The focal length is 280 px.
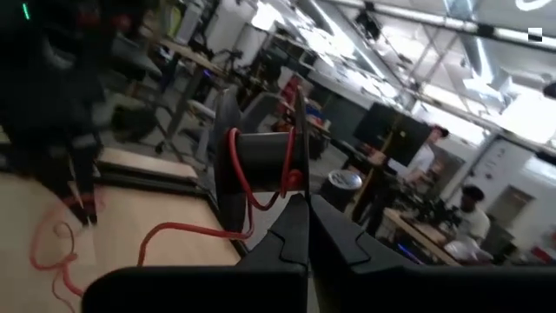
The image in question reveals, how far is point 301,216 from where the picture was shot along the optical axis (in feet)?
0.274

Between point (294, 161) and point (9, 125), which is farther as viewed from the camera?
point (9, 125)

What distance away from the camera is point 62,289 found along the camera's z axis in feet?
1.272

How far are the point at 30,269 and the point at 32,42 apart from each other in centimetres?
32.8

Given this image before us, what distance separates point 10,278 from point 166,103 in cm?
309.8

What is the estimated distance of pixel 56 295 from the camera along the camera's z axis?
375 millimetres

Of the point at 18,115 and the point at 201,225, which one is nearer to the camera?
the point at 18,115

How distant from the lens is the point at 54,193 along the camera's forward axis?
25.9cm

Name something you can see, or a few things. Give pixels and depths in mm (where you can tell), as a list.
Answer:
- wire (244, 180)
- small dark reel (260, 152): 129 mm
- table (174, 230)

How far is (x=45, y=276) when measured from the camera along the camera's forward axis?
39.0cm

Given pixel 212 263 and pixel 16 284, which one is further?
pixel 212 263

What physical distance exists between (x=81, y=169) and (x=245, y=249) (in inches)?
18.53

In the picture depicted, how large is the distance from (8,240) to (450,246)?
249.9 centimetres

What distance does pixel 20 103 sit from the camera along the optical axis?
241 mm

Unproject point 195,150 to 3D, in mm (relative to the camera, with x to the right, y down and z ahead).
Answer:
(-676, -56, 2230)

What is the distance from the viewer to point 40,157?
25.2 cm

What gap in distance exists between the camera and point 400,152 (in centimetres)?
253.3

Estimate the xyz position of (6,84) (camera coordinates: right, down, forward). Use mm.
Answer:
(-231, -62, 236)
